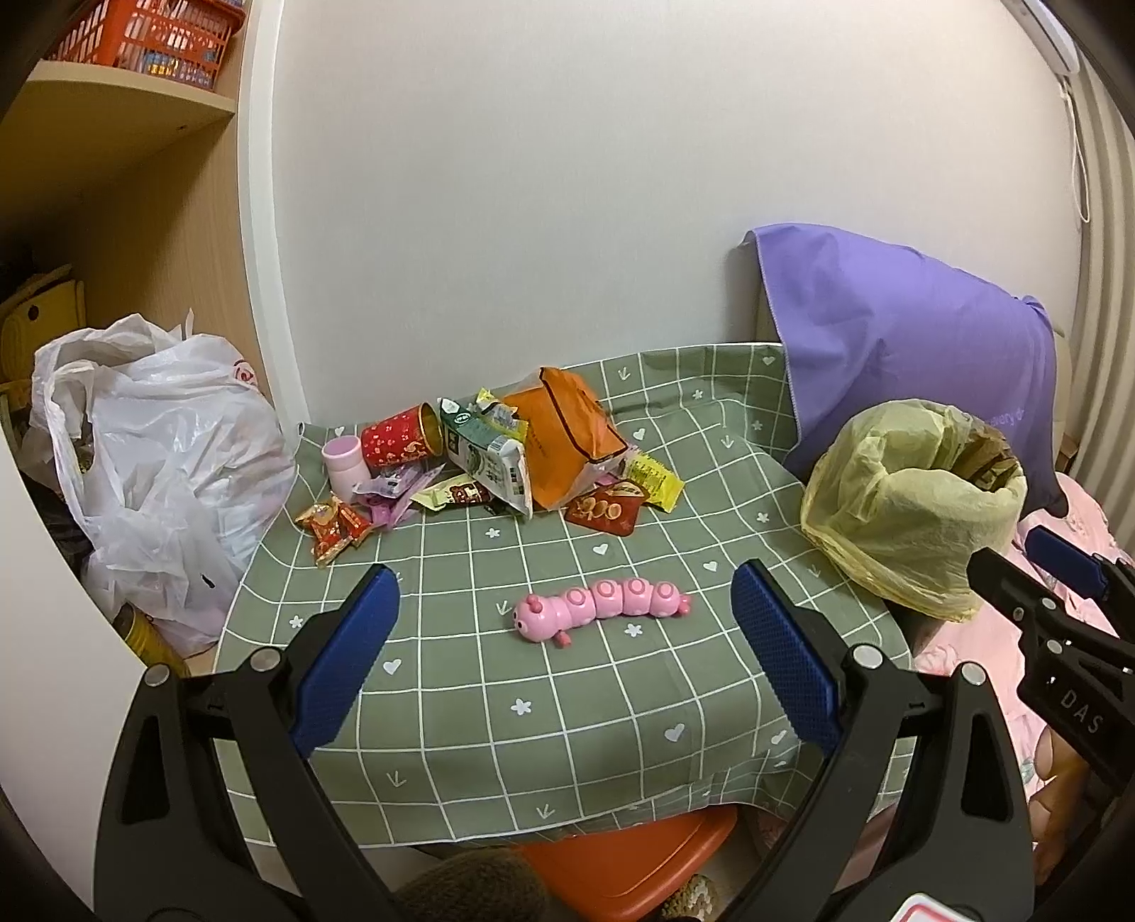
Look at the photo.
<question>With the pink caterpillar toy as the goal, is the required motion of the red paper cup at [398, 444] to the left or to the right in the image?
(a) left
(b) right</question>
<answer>b</answer>
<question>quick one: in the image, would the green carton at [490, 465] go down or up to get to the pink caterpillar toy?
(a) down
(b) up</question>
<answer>a</answer>
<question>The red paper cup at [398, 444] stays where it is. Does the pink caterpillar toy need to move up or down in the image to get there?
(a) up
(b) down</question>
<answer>a</answer>
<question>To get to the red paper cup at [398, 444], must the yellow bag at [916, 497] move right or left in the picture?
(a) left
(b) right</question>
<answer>a</answer>
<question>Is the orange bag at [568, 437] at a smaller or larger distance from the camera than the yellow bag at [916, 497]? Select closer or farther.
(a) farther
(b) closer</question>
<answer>a</answer>
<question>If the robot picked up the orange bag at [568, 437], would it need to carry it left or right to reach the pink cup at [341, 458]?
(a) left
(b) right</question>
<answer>a</answer>
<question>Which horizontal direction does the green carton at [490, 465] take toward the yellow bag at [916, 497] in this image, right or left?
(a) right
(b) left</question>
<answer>a</answer>
